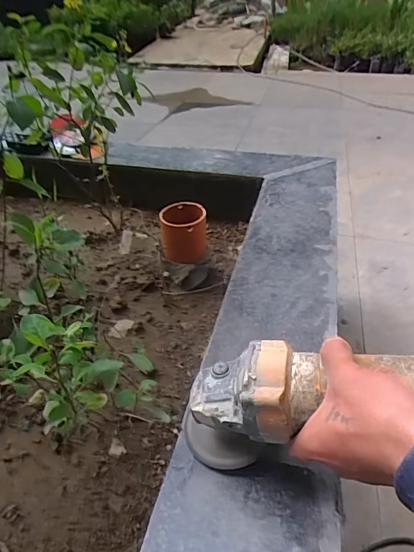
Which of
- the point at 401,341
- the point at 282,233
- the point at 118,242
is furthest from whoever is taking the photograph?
the point at 401,341

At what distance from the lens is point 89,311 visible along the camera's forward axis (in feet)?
2.175

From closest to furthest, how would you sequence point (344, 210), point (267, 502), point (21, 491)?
point (267, 502), point (21, 491), point (344, 210)

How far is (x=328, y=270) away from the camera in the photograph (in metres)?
0.595

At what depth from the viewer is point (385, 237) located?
142.8cm

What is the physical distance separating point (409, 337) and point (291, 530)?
85.1cm

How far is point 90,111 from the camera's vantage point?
0.715 meters

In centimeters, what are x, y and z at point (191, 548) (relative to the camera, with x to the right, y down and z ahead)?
(-1.2, 21.5, 31.0)

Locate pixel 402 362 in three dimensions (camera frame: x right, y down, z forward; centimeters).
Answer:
(14.8, 6.5, 29.8)

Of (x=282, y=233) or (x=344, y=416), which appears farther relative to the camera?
(x=282, y=233)

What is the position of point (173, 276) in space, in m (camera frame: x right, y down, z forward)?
(-0.060, 0.002, 0.704)

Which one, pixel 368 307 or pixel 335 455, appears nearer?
pixel 335 455

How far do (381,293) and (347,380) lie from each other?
0.986m

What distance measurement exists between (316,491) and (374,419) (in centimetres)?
13.5

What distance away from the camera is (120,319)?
2.144 ft

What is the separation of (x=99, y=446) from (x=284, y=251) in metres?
0.390

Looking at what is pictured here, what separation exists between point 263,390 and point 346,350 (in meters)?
0.069

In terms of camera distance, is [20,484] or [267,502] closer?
[267,502]

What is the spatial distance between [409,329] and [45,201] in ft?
3.297

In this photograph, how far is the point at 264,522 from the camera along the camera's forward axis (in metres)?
0.324

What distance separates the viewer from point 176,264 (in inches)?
28.24

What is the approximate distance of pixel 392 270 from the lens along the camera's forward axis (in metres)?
1.247

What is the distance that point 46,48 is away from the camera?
0.652 metres
